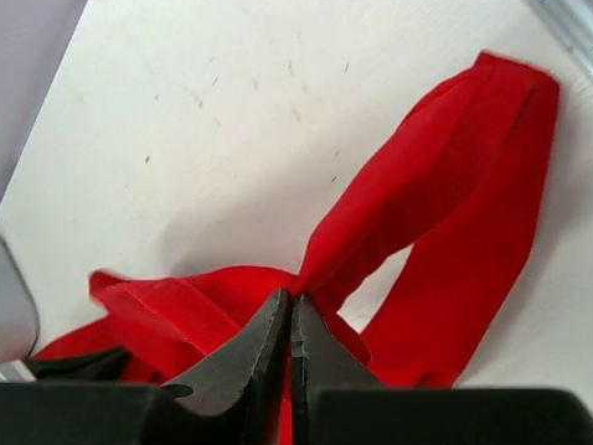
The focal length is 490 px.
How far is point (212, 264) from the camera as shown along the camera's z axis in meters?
0.538

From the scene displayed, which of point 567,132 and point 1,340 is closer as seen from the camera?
point 567,132

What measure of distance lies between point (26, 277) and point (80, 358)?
0.374 meters

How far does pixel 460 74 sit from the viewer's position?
339 millimetres

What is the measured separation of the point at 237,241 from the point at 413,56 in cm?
25.1

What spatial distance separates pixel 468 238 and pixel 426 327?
7.5 centimetres

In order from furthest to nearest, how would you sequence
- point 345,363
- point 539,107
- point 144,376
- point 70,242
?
point 70,242 → point 144,376 → point 539,107 → point 345,363

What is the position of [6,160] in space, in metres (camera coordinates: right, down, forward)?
(-0.456, -0.097, 0.779)

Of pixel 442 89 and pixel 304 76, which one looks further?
pixel 304 76

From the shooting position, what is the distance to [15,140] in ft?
2.473

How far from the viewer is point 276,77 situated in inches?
17.92

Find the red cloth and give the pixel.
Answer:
(434,192)

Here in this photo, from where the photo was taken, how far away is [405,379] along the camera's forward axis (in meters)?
0.362

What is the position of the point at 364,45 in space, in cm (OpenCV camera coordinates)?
(5.4, -14.1, 39.4)

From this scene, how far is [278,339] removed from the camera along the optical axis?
4.17 inches

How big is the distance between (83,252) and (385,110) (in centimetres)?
51.8

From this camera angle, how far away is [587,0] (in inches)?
11.70

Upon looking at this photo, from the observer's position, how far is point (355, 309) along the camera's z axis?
422 millimetres
